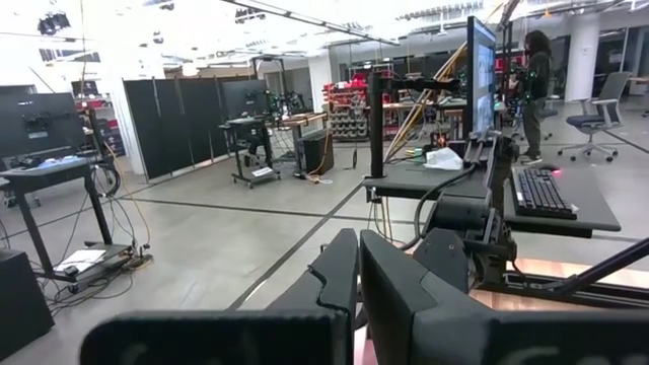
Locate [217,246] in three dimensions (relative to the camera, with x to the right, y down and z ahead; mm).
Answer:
(-1100, 615, 3274)

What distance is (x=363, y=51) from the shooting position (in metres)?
5.951

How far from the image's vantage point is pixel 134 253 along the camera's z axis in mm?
3204

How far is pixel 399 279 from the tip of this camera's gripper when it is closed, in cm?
4.0

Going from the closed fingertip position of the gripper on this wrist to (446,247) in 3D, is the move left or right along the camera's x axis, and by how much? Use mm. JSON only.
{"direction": "right", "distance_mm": 109}

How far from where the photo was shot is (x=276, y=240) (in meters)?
3.234

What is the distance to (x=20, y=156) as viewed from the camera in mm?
2556

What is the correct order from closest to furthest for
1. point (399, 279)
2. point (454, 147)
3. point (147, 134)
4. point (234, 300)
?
point (399, 279) < point (454, 147) < point (234, 300) < point (147, 134)

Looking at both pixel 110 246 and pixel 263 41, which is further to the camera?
pixel 263 41

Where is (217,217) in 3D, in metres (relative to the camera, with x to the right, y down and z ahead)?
(-1.337, 0.391, 3.981)

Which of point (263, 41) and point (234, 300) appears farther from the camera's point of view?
point (263, 41)

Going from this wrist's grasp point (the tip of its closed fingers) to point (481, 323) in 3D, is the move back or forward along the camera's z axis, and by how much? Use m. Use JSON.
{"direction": "back", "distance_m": 0.073}

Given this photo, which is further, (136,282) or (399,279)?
(136,282)

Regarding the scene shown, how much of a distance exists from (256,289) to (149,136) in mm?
4041

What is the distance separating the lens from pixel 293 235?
3.300m

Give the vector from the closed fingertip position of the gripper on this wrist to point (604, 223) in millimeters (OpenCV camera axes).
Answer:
(827, 97, 873)

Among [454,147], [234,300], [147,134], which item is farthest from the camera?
[147,134]

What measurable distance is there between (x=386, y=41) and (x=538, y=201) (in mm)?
5390

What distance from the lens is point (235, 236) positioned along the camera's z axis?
3.445 meters

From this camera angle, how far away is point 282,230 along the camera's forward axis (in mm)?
3434

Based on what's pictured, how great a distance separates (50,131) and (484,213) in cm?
343.7

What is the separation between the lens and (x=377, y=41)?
5.859 metres

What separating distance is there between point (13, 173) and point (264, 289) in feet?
6.951

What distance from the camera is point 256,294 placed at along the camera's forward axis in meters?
2.495

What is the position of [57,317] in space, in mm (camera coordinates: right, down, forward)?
(-2074, 1017, 2492)

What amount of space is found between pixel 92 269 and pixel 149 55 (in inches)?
157.16

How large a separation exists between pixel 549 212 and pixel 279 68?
5.745 meters
